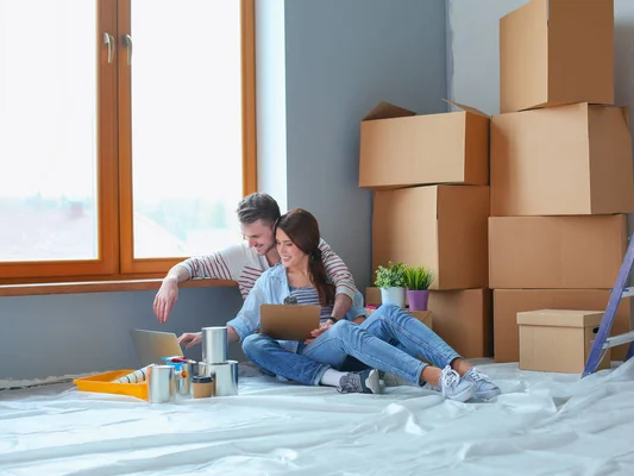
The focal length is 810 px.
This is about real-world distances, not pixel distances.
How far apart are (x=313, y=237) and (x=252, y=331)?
0.40m

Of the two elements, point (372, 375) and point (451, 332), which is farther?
point (451, 332)

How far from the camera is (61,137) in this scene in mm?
3027

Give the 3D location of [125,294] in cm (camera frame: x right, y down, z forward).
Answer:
(-70, 21, 299)

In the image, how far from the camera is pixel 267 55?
3.50 meters

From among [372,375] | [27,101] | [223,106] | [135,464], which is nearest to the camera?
[135,464]

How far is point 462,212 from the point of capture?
3.37 m

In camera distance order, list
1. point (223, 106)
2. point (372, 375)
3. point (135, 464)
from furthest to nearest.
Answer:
point (223, 106), point (372, 375), point (135, 464)

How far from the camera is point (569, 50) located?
313 cm

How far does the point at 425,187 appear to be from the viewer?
3.35 metres

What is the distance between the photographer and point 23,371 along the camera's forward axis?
2766 mm

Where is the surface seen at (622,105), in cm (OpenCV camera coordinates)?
(127, -55, 336)

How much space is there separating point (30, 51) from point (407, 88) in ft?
5.69

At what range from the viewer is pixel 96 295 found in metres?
2.92

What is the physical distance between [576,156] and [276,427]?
5.74 feet

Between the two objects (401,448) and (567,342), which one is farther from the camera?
(567,342)

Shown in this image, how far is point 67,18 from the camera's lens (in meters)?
3.06

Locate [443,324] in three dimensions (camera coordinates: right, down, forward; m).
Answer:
(0.53, 0.36, 3.42)

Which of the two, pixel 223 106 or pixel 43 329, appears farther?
pixel 223 106

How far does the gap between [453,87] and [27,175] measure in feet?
6.81

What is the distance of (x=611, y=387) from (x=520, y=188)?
1069 mm

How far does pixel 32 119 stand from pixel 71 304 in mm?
691

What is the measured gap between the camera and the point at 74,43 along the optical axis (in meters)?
3.07
